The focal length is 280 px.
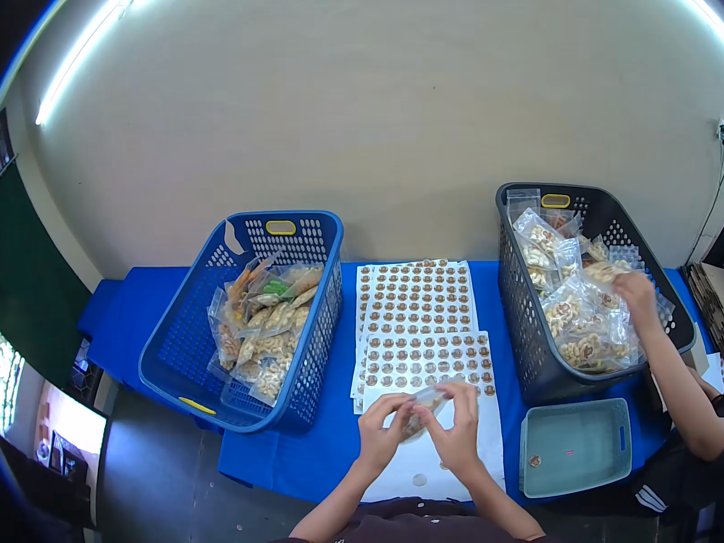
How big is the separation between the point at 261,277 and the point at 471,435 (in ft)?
2.31

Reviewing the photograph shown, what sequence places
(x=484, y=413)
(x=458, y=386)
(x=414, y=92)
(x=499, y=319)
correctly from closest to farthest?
(x=458, y=386)
(x=484, y=413)
(x=414, y=92)
(x=499, y=319)

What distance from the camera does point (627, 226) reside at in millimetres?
513

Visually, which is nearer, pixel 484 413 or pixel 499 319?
pixel 484 413

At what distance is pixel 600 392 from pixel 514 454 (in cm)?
29.1

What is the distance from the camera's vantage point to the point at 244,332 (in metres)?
0.79

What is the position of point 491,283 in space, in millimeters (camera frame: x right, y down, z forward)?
(427, 38, 850)

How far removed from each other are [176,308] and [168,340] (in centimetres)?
8.9

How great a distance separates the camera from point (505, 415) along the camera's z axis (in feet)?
1.84

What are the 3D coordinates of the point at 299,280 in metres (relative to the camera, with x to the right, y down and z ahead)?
(-0.185, 0.025, 0.806)

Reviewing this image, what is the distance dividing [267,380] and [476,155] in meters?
0.87

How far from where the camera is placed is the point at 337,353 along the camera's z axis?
782 millimetres

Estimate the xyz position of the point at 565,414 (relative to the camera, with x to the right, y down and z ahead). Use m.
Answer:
(0.491, 0.357, 0.476)

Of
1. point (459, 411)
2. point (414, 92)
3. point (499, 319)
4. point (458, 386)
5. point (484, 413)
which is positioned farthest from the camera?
point (499, 319)

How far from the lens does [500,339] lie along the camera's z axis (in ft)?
2.34

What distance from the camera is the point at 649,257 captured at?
424mm

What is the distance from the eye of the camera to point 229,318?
2.556 feet

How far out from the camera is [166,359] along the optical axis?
0.56 meters

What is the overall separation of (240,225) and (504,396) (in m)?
0.91

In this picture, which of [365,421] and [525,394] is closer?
[365,421]

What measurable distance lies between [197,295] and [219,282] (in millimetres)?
109

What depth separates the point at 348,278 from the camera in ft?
3.20
